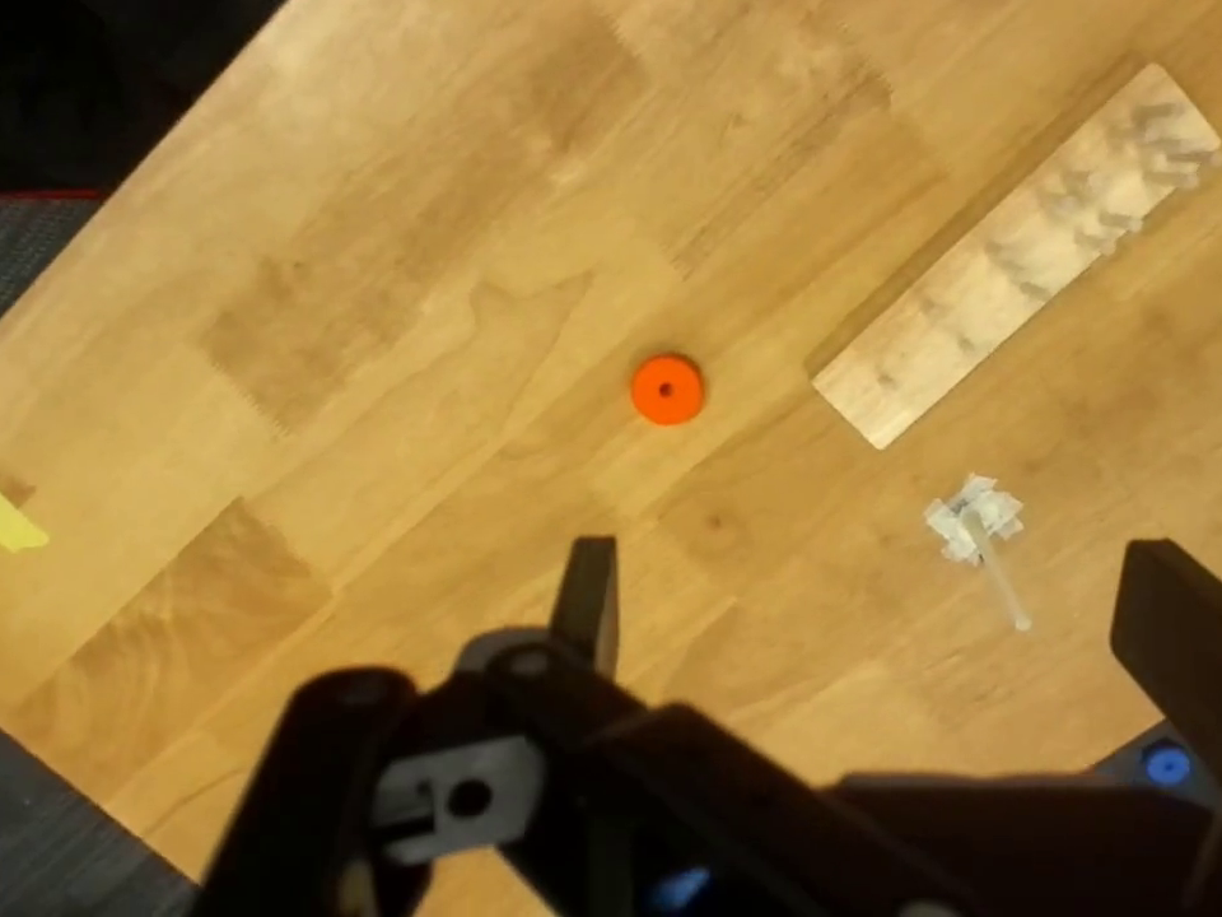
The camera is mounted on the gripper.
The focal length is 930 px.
viewer distance to the stand	458 mm.
the stand_width	54 mm.
